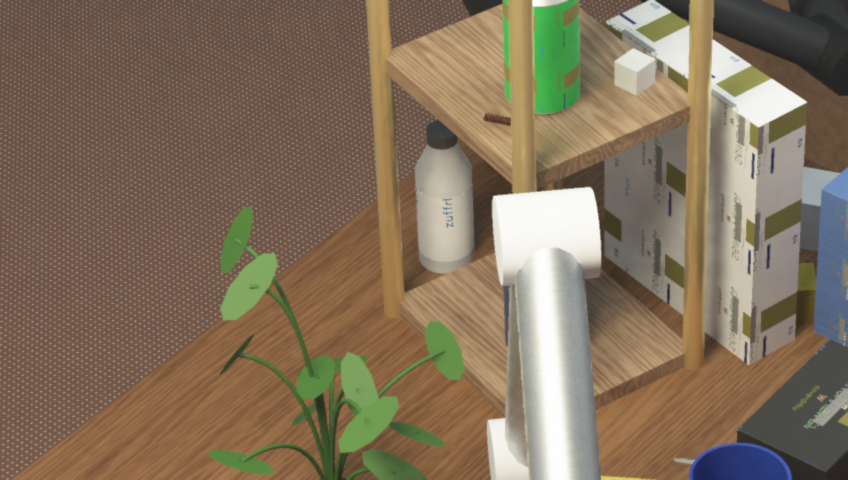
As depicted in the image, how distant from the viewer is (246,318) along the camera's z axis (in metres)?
2.944

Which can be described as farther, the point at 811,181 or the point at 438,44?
the point at 811,181

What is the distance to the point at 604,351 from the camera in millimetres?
2861

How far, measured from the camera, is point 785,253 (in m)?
2.810

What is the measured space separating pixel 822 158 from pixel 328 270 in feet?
2.350

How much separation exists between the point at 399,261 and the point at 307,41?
1897 millimetres

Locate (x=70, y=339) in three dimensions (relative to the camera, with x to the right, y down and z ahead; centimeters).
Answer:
(-48.6, 13.7, 422.5)

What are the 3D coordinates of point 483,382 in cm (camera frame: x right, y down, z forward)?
(5.5, 13.1, 283.3)

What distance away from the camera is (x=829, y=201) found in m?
2.792

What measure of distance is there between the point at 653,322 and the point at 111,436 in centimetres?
51.8

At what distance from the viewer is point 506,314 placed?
283.6 centimetres

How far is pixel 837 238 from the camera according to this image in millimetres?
2810

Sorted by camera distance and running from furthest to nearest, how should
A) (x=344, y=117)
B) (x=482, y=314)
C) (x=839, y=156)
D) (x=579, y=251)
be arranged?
(x=344, y=117)
(x=839, y=156)
(x=482, y=314)
(x=579, y=251)

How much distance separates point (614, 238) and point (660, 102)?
0.311 meters

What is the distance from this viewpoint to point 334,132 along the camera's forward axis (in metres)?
4.572

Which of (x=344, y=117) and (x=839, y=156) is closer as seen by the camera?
(x=839, y=156)

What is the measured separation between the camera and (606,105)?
2.681m
